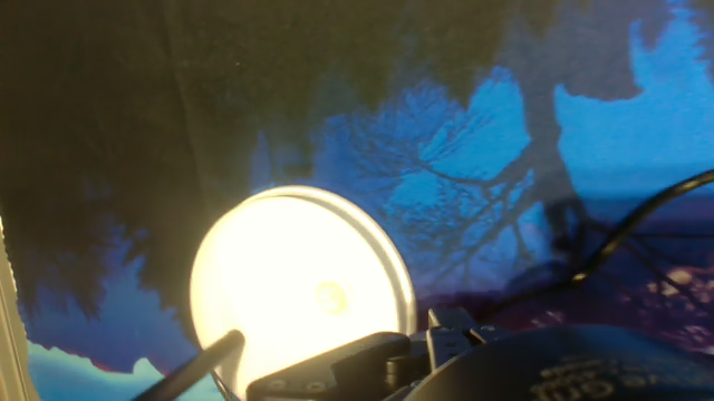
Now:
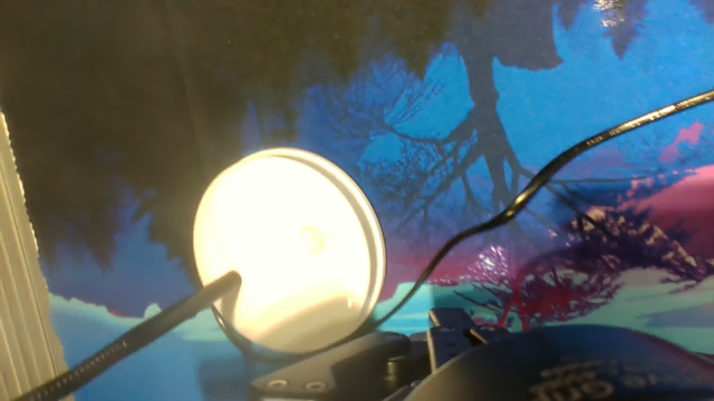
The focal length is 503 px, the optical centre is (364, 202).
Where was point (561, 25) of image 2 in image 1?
[642, 46]
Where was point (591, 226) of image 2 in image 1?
[674, 290]
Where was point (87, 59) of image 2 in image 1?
[77, 81]
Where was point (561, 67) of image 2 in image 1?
[641, 97]
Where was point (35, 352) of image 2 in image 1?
out of view
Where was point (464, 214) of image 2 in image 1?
[514, 269]
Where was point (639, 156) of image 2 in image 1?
out of view
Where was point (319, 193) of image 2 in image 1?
[341, 241]
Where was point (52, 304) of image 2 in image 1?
[31, 353]
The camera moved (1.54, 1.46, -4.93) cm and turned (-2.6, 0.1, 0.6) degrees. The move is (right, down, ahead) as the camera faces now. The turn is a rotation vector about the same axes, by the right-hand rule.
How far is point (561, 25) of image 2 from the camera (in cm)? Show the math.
In image 1: (642, 46)
Lens distortion: small
With the camera's turn undone = (642, 46) rotated by (2.6, -0.1, -0.6) degrees = (643, 18)
Shift in x = 643 − 561 = 82 px
Pixels from centre = 643 − 364 = 279 px
Depth = (focal length × move right − pixels from centre × move ahead) ÷ shift = (503 × 1.54 − 279 × (-4.93)) ÷ 82 = (774.62 − (-1375.47)) ÷ 82 = 2150.09 ÷ 82 = 26.2 cm
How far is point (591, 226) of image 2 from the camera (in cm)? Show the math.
In image 1: (674, 290)
Lens distortion: small
With the camera's turn undone = (674, 290) rotated by (2.6, -0.1, -0.6) degrees = (671, 263)
Shift in x = 671 − 591 = 80 px
Pixels from centre = 671 − 364 = 307 px
Depth = (focal length × move right − pixels from centre × move ahead) ÷ shift = (503 × 1.54 − 307 × (-4.93)) ÷ 80 = (774.62 − (-1513.51)) ÷ 80 = 2288.13 ÷ 80 = 28.6 cm
